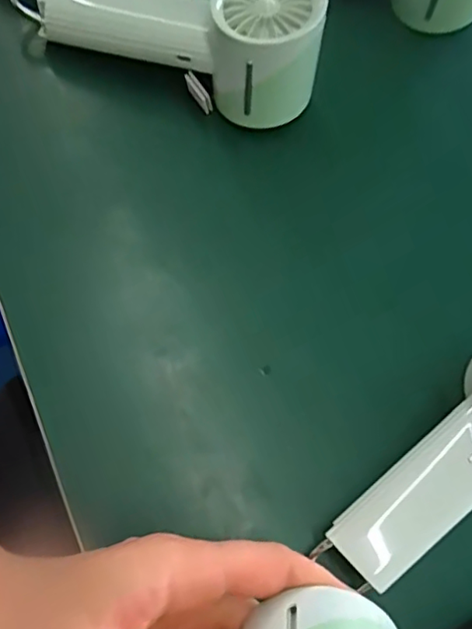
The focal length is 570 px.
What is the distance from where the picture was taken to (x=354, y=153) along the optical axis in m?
0.408

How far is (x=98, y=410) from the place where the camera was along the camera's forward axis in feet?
1.043

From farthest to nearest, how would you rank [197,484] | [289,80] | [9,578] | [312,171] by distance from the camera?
[312,171] > [289,80] > [197,484] > [9,578]

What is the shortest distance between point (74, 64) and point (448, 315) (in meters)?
0.290

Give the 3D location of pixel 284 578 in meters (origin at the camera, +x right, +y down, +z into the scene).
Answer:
(0.018, 0.100, 0.206)

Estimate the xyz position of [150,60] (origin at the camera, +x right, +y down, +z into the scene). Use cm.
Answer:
(-5.6, -15.5, 38.8)

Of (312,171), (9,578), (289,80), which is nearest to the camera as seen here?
(9,578)

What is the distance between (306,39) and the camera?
34.0 centimetres

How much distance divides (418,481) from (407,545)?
3.3cm

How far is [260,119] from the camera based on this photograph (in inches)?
15.14

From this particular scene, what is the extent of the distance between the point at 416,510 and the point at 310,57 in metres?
0.252

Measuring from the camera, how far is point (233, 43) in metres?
0.342

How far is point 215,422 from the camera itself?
32.3cm

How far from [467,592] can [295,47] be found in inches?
12.54

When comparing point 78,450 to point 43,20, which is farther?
point 43,20

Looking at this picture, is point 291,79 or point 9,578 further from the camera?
point 291,79

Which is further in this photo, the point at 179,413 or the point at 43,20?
the point at 43,20

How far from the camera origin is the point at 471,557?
0.335 meters

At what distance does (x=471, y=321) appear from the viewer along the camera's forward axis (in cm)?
36.8

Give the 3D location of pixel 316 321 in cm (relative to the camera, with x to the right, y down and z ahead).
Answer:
(4.8, 0.7, 36.2)

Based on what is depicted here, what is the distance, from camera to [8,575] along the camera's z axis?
19.3cm

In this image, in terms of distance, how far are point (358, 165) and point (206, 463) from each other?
0.724ft

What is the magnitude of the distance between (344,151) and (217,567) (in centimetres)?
29.6
